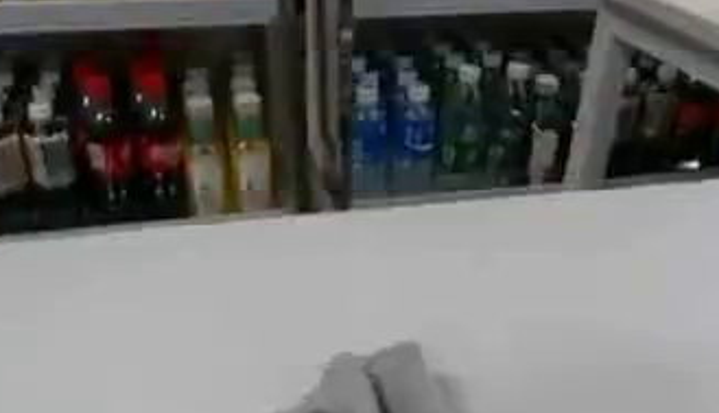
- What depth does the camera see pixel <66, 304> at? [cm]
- I'd say 23.6 centimeters.
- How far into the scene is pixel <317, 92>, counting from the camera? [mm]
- Roughly 998 millimeters from the viewpoint.
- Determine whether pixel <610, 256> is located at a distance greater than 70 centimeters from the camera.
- Nope
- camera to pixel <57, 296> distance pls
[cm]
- Estimated at 23.9 centimeters.
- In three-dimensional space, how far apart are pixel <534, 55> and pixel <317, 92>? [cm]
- Roughly 39.0 centimeters in a straight line.
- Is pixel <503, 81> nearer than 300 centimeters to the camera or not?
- Yep
